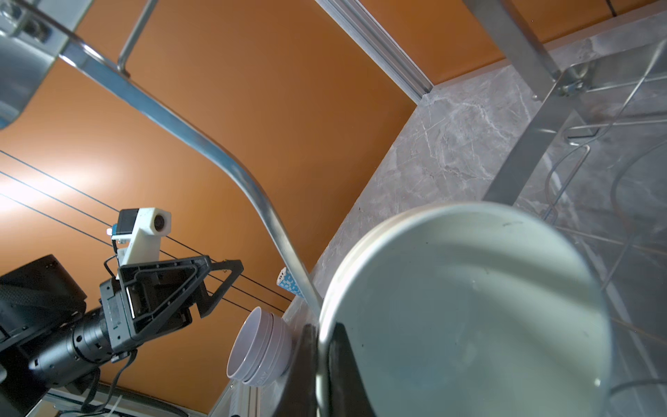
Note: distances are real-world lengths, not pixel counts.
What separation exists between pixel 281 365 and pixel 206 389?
0.38 meters

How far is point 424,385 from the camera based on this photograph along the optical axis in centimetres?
12.4

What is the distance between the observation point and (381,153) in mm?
619

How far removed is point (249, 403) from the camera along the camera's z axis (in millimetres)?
491

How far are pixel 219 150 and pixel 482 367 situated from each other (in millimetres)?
182

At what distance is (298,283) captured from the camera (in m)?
0.16

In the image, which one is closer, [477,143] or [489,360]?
[489,360]

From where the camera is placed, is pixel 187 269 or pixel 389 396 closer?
pixel 389 396

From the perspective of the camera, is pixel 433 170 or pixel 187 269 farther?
pixel 433 170

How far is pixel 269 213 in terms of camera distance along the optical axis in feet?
0.48

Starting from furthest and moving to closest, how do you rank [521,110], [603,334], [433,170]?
[433,170] → [521,110] → [603,334]

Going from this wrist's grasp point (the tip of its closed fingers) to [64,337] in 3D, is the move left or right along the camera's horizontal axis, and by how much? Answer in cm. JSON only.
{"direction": "left", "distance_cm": 26.7}

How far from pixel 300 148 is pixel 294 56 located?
189 millimetres

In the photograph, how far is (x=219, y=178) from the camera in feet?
1.76

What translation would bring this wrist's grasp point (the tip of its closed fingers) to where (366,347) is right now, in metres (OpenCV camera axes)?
(0.020, 0.017, 0.024)

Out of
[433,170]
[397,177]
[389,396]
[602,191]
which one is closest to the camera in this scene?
[389,396]

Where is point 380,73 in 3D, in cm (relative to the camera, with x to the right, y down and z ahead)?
(13.6, -30.2, 58.1)

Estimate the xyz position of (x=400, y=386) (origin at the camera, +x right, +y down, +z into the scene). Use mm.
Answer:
(39, 88, 121)

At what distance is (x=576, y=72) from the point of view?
190 mm

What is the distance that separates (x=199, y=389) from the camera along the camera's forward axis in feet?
2.04

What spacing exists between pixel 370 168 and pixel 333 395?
0.58 m

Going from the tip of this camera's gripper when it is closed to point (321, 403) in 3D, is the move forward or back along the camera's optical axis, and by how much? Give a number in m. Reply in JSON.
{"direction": "back", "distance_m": 0.025}

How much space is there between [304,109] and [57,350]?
51.8cm

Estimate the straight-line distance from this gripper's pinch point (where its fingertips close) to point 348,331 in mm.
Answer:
17

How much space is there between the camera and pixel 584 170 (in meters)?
0.21

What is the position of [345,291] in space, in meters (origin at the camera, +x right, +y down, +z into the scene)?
(0.007, 0.030, 0.087)
